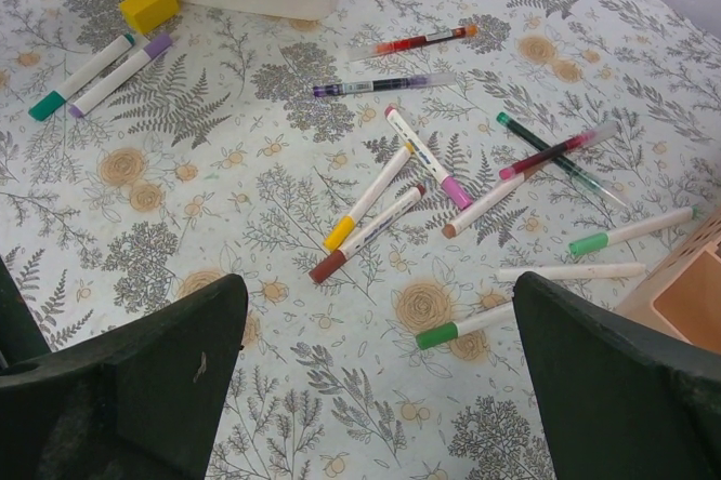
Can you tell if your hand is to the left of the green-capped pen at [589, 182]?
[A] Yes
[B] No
[A] Yes
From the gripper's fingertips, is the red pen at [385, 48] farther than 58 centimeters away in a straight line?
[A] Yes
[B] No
[B] No
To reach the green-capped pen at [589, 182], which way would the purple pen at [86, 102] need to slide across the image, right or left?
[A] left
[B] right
[B] right
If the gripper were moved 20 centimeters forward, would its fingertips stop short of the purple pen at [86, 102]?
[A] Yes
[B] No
[A] Yes
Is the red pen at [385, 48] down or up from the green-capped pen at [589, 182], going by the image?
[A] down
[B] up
[B] up
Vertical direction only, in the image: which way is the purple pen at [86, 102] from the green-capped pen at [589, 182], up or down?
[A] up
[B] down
[A] up
